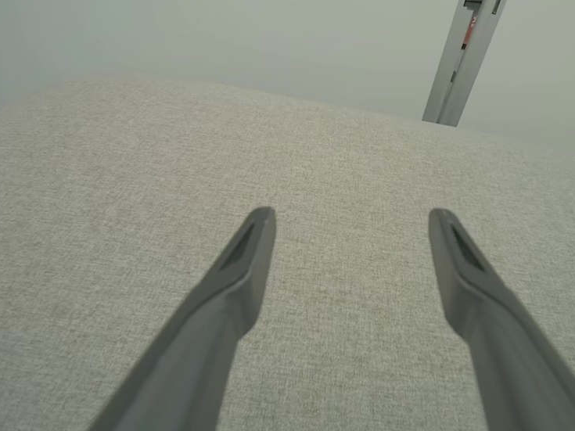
Hey, which is nearer the camera, the surface at <121, 115> or the surface at <116, 184>? Answer: The surface at <116, 184> is in front.
Pick the farther one: the surface at <70, 263> or the surface at <92, 95>. Answer: The surface at <92, 95> sits farther back.
Distance from camera: which is greater, the surface at <176, 375> or the surface at <276, 311>? Answer: The surface at <276, 311> is more distant.
Give an estimate of the distance between the surface at <92, 95> and the surface at <176, 375>. Answer: My estimate is 16.3 in.
please estimate depth for the surface at <447, 260> Answer: The camera is 3.2 in from the surface at <447, 260>.
